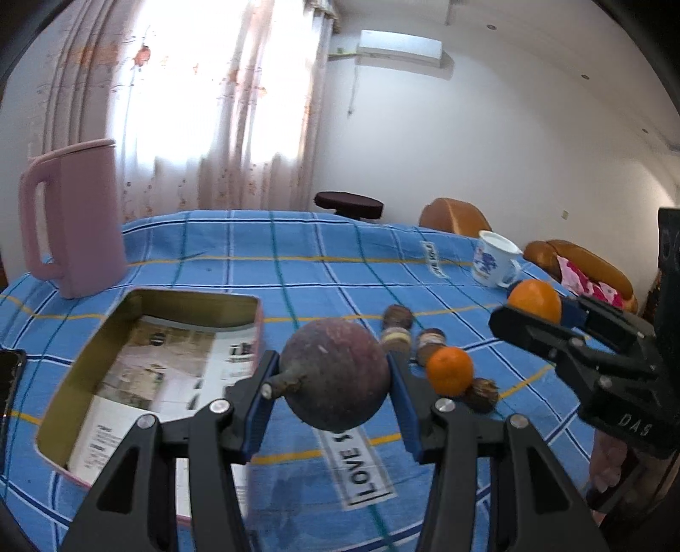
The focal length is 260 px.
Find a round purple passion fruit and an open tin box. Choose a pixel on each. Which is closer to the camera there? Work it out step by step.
Round purple passion fruit: pixel (336, 373), depth ≈ 9.1 cm
Open tin box: pixel (140, 365), depth ≈ 18.5 cm
Compare the depths: 9.1 < 18.5
Closer to the camera: round purple passion fruit
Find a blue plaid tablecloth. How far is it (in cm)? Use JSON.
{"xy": [298, 263], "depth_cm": 41.3}
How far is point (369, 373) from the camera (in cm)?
9.5
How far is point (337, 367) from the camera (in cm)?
9.2
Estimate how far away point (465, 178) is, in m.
2.131
